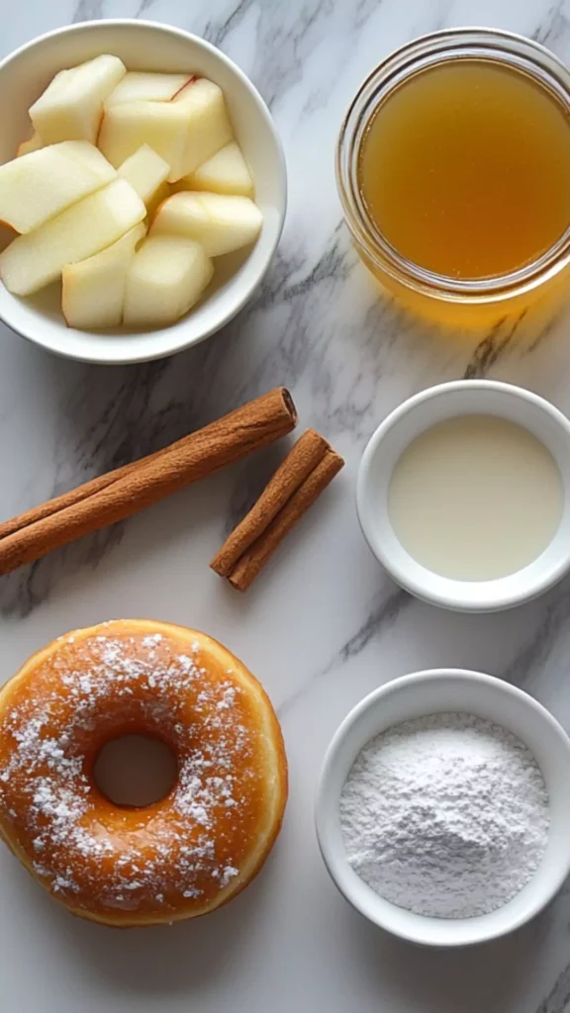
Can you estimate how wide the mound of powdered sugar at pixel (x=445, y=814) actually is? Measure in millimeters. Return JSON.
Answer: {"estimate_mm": 63}
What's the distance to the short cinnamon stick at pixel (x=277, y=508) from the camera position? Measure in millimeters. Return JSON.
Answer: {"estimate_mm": 510}
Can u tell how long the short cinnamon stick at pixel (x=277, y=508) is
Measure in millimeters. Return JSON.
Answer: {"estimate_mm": 54}
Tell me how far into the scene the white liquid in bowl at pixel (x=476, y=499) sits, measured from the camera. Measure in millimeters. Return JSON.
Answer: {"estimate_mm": 501}
